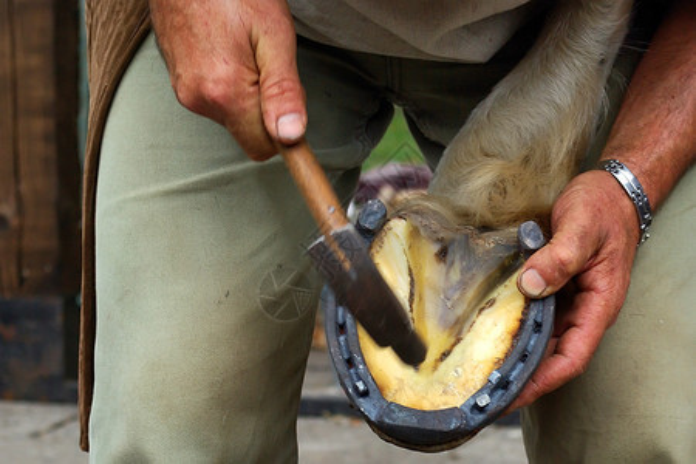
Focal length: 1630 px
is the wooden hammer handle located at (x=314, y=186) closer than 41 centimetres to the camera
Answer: No.
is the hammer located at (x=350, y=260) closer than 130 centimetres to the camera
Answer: Yes.
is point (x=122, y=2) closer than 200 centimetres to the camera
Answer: Yes.
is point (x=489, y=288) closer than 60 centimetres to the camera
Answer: No.
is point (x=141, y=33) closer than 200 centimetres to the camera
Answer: Yes.
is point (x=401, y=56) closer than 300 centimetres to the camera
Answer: Yes.
